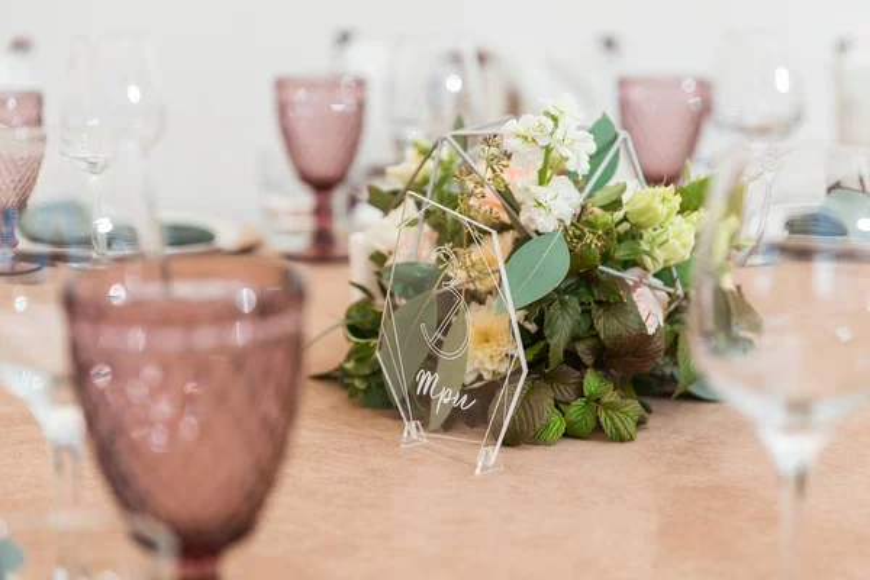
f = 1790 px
Q: Estimate the pink glass goblet located at (322, 145)'s real width, not how big it looks in the image. Measure in mm.
A: 74
Q: Depth reading at the eucalyptus leaf located at (450, 371), in mm?
A: 1148
Q: the floral centerpiece located at (551, 271) how wide
Measure in mm.
A: 250
Q: Looking at this picture, how long is the drinking glass located at (110, 121), in mm?
A: 200
Q: Is it the eucalyptus leaf located at (450, 371) or the pink glass goblet located at (322, 145) that's larger?
A: pink glass goblet
